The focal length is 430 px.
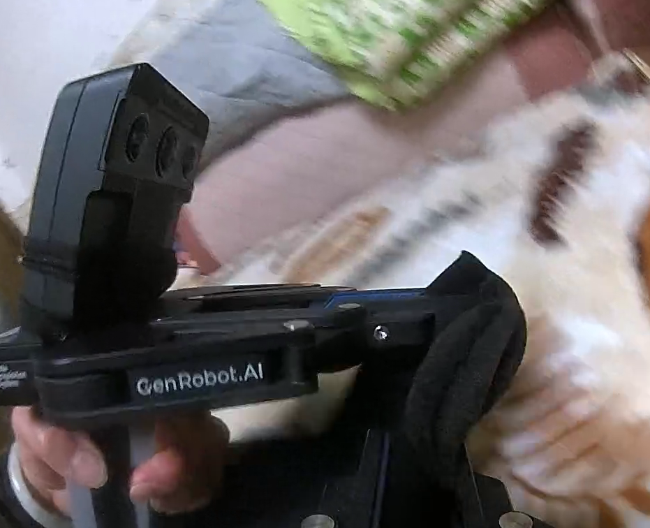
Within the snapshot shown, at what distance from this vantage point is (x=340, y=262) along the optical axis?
1.500ft

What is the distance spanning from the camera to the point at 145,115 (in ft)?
0.439

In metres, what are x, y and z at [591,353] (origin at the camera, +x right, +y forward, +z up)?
(0.130, 0.178, -0.041)

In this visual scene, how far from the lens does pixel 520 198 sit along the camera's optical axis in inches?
12.87

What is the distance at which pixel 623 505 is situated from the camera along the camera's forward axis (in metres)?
0.114

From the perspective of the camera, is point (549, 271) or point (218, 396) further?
point (549, 271)

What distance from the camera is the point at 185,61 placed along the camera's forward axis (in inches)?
29.45

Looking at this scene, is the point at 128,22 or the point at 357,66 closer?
the point at 357,66

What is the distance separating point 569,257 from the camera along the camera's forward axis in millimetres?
236

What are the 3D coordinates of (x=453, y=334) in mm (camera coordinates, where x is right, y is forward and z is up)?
(42, 135, -23)

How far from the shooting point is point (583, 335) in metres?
0.189

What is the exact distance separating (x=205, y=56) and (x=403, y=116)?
0.396 meters

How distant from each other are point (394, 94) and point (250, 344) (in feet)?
1.652

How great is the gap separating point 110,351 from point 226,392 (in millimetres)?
32

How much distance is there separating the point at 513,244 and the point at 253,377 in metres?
0.240

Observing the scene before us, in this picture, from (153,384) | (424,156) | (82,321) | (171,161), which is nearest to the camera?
(153,384)

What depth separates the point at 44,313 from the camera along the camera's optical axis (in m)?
0.111

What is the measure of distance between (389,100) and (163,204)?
1.459ft

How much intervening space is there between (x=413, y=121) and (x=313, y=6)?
227 millimetres

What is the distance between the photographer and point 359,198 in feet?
1.976

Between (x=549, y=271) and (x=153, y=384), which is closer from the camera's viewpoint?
(x=153, y=384)

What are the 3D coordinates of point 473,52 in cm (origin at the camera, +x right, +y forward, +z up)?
(17.4, 48.7, 28.2)

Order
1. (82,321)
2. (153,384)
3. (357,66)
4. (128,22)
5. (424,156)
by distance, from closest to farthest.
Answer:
(153,384)
(82,321)
(357,66)
(424,156)
(128,22)
